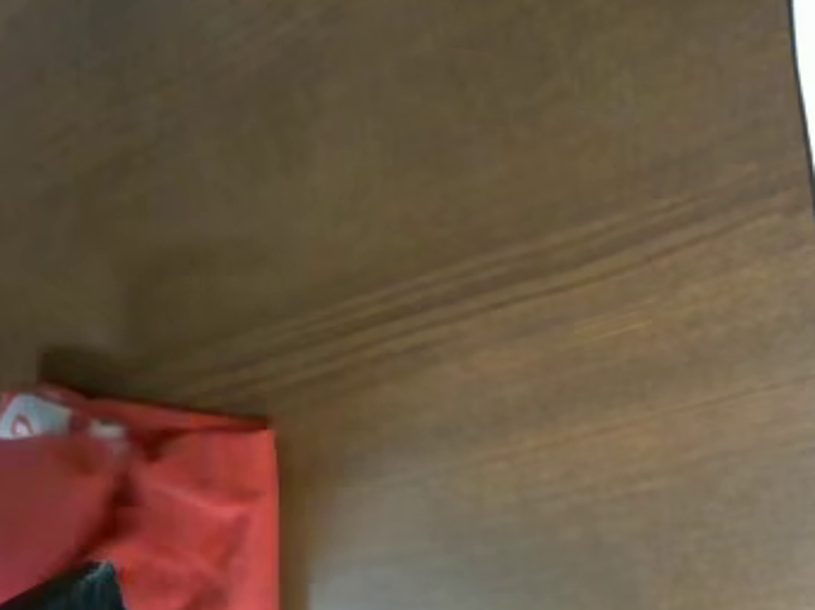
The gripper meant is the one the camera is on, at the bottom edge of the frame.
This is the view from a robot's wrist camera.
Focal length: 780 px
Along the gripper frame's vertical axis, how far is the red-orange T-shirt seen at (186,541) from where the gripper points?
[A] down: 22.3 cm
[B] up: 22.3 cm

[A]

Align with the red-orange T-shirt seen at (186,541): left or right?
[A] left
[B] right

[A]

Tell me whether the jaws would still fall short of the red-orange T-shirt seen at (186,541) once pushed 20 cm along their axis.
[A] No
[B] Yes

[B]

